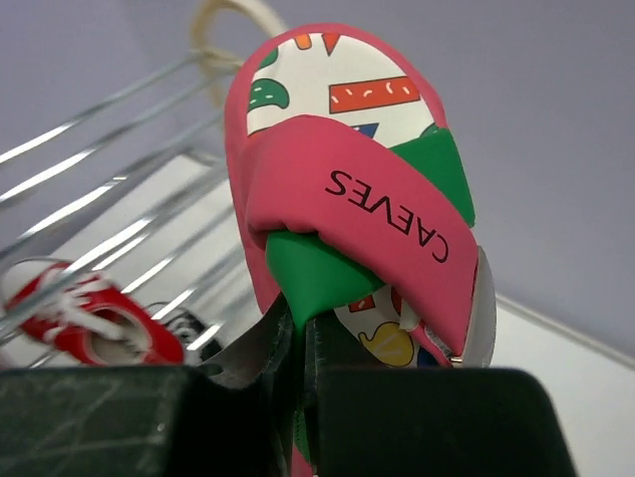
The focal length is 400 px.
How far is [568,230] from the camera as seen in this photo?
44.2 cm

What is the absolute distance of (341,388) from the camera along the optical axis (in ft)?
0.11

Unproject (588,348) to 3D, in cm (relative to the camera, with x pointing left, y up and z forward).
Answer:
(-36.7, -15.0, 52.9)

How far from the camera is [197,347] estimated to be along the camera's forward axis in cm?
52.2

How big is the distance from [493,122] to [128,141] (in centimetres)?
72.5

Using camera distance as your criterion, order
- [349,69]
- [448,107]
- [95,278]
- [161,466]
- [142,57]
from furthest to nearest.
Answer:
[142,57]
[448,107]
[95,278]
[349,69]
[161,466]

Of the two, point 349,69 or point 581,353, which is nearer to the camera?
point 349,69

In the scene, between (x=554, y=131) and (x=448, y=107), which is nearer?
(x=554, y=131)

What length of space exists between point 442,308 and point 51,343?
0.36 meters

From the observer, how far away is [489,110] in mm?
405

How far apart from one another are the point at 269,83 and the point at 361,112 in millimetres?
45

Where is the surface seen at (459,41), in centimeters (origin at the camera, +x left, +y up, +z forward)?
(-13.6, 18.8, 37.6)

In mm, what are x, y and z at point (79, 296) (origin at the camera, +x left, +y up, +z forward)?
(211, -52, 348)

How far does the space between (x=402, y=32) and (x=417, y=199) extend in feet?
1.10

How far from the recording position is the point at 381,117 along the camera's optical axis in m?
0.17

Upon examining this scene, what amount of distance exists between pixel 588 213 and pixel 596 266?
0.258ft

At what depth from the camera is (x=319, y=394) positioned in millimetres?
33

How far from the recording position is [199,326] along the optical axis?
56.6 cm

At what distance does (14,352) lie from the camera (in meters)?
0.61

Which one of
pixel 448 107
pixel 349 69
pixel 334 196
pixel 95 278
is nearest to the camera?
pixel 334 196

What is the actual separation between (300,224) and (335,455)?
3.74 inches

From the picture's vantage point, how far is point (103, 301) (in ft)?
1.14
